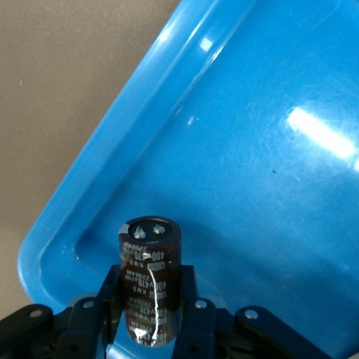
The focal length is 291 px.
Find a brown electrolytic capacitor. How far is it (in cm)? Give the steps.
Pixel: (149, 281)
Edges: (123, 281), (180, 281)
Apparent size = 180 - 123 = 57 px
Actual size: about 2.8 cm
Distance from the camera = focal length * actual size / apparent size = 291 * 2.8 / 57 = 14.3 cm
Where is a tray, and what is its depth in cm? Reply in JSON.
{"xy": [287, 188], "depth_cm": 16.7}
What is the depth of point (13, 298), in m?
0.21
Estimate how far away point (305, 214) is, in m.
0.17
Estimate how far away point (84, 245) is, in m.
0.19
